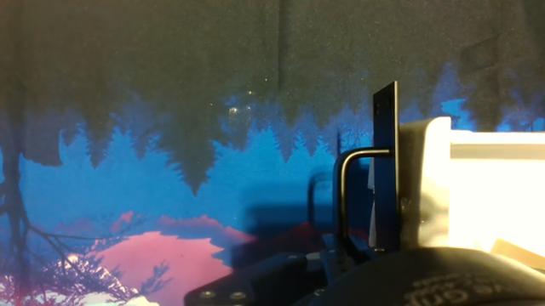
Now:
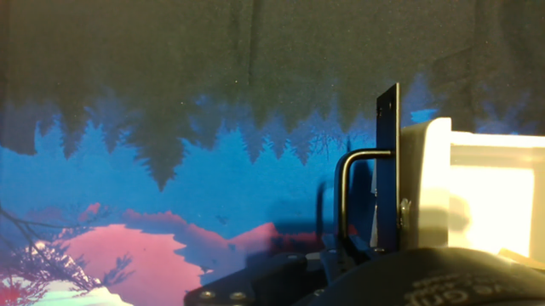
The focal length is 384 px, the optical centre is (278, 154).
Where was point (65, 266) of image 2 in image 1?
[101, 278]
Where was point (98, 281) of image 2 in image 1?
[135, 291]
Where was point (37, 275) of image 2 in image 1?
[72, 289]
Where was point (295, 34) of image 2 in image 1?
[322, 28]
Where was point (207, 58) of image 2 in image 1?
[234, 56]
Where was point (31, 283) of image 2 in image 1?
[66, 297]
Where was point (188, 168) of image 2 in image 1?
[221, 171]
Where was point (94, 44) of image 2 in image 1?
[115, 47]
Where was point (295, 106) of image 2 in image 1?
[326, 102]
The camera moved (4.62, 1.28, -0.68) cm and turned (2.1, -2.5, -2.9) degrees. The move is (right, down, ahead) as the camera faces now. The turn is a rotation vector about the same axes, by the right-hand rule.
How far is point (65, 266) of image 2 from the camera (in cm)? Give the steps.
In image 1: (101, 278)
Lens distortion: small
Without the rotation = (101, 278) rotated by (-2.1, 2.5, 2.9) degrees = (113, 282)
Disparity in x = 113 - 65 = 48 px
Pixels from centre = 113 - 278 = -165 px
Depth = (focal length · move right - pixels from centre · move ahead) / disparity = (384 · 4.62 - (-165) · (-0.68)) / 48 = (1774.08 - 112.2) / 48 = 1661.88 / 48 = 34.6 cm
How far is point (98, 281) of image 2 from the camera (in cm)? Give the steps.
In image 1: (135, 291)
Lens distortion: small
Without the rotation = (135, 291) rotated by (-2.1, 2.5, 2.9) degrees = (145, 298)
Disparity in x = 145 - 98 = 47 px
Pixels from centre = 145 - 278 = -133 px
Depth = (focal length · move right - pixels from centre · move ahead) / disparity = (384 · 4.62 - (-133) · (-0.68)) / 47 = (1774.08 - 90.44) / 47 = 1683.64 / 47 = 35.8 cm
